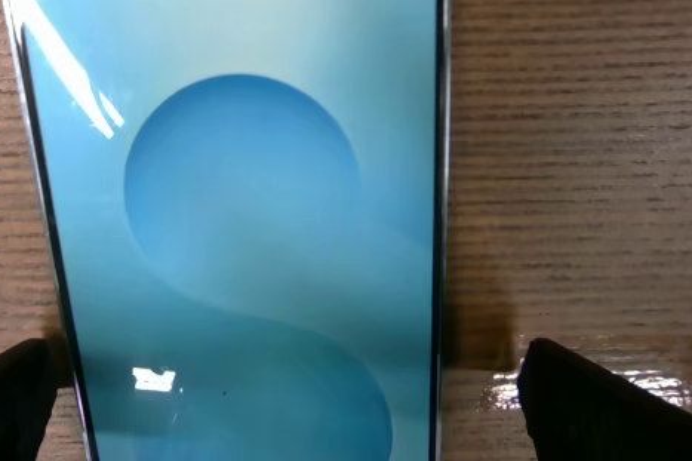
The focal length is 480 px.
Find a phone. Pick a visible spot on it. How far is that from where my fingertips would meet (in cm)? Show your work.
Where the fingertips would meet: pixel (287, 365), depth ≈ 9.5 cm
Phone: pixel (233, 62), depth ≈ 8.3 cm
Forward = object depth - fingertip depth = 8.3 - 9.5 = -1.2 cm
Right of the fingertips ≈ -0.9 cm
Down from the fingertips ≈ -5.7 cm
Straight-line distance = sqrt(forward^2 + right^2 + down^2) = sqrt((-1.2)^2 + (-0.9)^2 + (-5.7)^2) = 5.9 cm
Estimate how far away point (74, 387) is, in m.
0.098
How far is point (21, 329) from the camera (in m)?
0.098
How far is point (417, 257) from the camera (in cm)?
9.2
